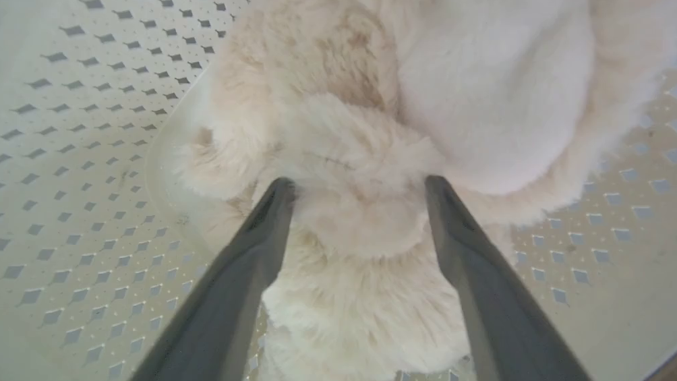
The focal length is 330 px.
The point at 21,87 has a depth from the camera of 5.2 inches.
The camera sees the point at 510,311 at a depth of 2.5 inches.
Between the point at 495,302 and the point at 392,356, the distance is 3.0 inches.
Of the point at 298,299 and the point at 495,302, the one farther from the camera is the point at 298,299.
